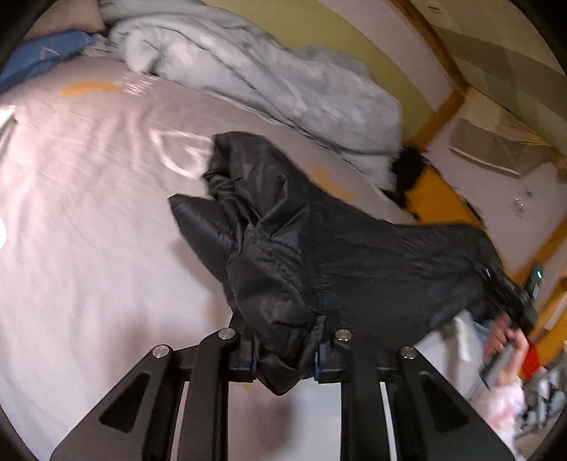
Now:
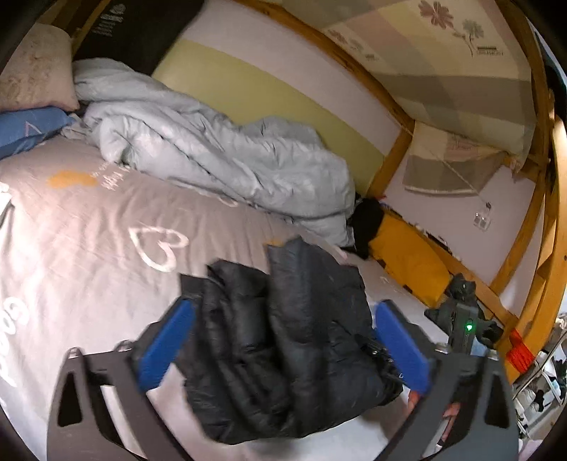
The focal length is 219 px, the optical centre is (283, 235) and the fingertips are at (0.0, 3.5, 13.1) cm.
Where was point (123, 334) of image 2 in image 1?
[121, 255]
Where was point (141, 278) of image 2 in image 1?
[158, 183]
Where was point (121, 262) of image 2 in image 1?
[136, 164]
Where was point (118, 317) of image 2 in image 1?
[118, 231]
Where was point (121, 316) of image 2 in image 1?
[122, 229]
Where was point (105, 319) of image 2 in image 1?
[101, 232]
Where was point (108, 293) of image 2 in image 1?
[112, 199]
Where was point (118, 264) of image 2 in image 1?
[132, 166]
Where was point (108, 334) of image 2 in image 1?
[101, 253]
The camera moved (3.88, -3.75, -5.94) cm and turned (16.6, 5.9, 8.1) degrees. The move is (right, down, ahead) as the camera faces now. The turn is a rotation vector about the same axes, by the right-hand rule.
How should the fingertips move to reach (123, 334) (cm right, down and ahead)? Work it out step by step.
Same point in image 1: (121, 255)
Lens distortion: too large to triangulate
Depth by eye: about 17.1 cm
Right of the camera: about -17.3 cm
Down from the camera: about 10.7 cm
Offset = (right, down, depth) - fingertips = (-17.3, 10.7, 17.1) - (0.0, 3.5, 13.1) = (-17.3, 7.2, 4.0) cm
Is that point where the fingertips would close? no
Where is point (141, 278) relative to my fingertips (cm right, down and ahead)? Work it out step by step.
Same point in image 1: (158, 183)
Lens distortion: too large to triangulate
Depth by eye: about 25.5 cm
Right of the camera: about -19.8 cm
Down from the camera: about 6.0 cm
Offset = (right, down, depth) - fingertips = (-19.8, 6.0, 25.5) - (0.0, 3.5, 13.1) = (-19.8, 2.5, 12.4) cm
Is that point where the fingertips would close? no
